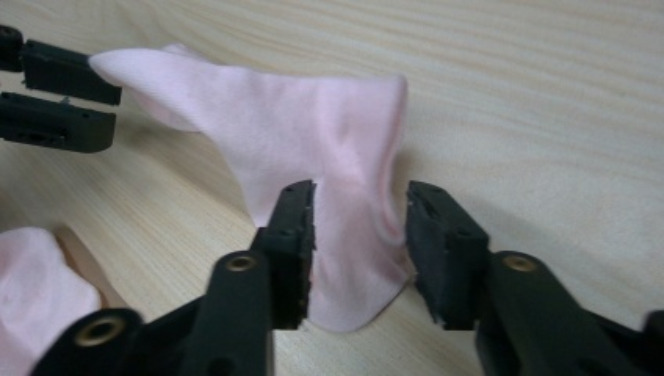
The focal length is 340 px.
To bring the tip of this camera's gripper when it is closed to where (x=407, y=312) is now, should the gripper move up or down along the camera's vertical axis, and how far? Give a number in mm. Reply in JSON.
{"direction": "down", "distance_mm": 39}

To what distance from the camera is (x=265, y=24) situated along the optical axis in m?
0.197

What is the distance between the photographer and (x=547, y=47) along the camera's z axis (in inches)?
5.48

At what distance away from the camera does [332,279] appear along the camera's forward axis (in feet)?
0.407

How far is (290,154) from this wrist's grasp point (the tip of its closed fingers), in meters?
0.042

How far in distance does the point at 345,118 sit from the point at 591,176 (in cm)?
9.0

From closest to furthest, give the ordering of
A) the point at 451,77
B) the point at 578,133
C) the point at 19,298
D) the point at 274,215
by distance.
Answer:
1. the point at 274,215
2. the point at 578,133
3. the point at 451,77
4. the point at 19,298

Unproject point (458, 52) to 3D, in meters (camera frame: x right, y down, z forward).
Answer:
(0.057, -0.060, 0.151)

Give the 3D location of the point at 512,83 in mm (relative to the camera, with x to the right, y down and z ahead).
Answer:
(74, -43, 139)

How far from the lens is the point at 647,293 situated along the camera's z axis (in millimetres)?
104

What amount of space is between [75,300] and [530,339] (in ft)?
0.661

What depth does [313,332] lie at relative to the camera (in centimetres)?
13.1

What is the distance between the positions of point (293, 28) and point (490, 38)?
0.333ft

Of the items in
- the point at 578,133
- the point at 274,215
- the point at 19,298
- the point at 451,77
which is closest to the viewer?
the point at 274,215

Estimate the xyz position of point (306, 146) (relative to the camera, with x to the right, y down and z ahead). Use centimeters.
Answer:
(-1.0, -1.7, 13.9)

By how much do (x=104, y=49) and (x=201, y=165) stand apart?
0.147m

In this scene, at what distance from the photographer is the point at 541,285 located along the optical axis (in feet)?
0.206

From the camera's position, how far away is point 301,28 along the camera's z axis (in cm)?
18.6

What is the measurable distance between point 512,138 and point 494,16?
0.061 m

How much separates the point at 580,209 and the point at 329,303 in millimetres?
96

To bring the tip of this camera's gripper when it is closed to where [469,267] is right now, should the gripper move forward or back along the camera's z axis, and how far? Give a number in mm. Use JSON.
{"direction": "back", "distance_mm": 40}

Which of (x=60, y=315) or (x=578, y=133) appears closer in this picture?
(x=578, y=133)

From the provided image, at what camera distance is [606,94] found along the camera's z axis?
126 mm

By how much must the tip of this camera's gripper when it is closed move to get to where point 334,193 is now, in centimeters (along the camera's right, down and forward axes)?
(-0.8, -0.4, 2.0)

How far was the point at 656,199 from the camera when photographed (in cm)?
11.1

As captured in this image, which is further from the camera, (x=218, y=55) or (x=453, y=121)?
(x=218, y=55)

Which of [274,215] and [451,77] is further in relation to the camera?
[451,77]
